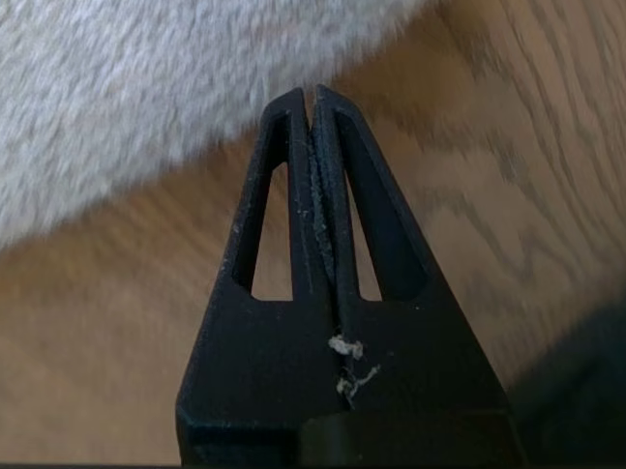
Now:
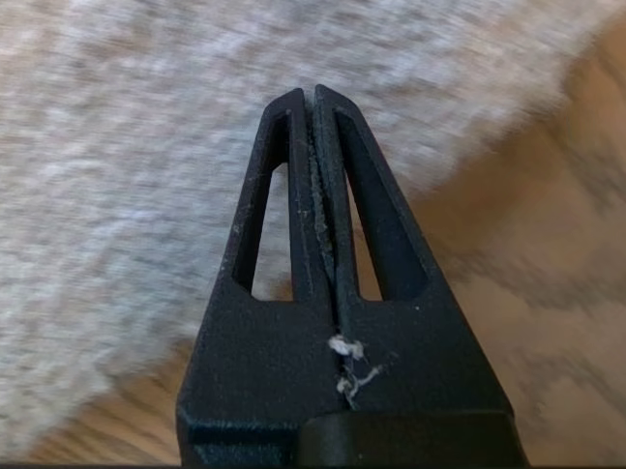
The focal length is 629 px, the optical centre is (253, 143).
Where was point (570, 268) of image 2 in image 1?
[451, 119]
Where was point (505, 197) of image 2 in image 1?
[404, 58]
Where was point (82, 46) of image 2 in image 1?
out of view
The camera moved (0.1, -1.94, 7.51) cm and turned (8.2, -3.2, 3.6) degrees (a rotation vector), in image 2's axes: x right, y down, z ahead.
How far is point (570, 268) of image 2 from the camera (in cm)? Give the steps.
Same point in image 1: (451, 119)
Lens distortion: small
Without the rotation = (451, 119) rotated by (-8.2, 3.2, -3.6) degrees = (492, 196)
Shift in x = 492 - 570 = -78 px
Pixels from centre = 492 - 253 = 239 px
Depth = (focal length * move right - pixels from centre * move ahead) / shift = (629 * 0.1 - 239 * 7.51) / (-78) = (62.9 - 1794.89) / (-78) = -1731.99 / (-78) = 22.2 cm
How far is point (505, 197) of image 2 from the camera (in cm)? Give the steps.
Same point in image 1: (404, 58)
Lens distortion: small
Without the rotation = (404, 58) rotated by (-8.2, 3.2, -3.6) degrees = (437, 137)
Shift in x = 437 - 505 = -68 px
Pixels from centre = 437 - 253 = 184 px
Depth = (focal length * move right - pixels from centre * move ahead) / shift = (629 * 0.1 - 184 * 7.51) / (-68) = (62.9 - 1381.84) / (-68) = -1318.94 / (-68) = 19.4 cm
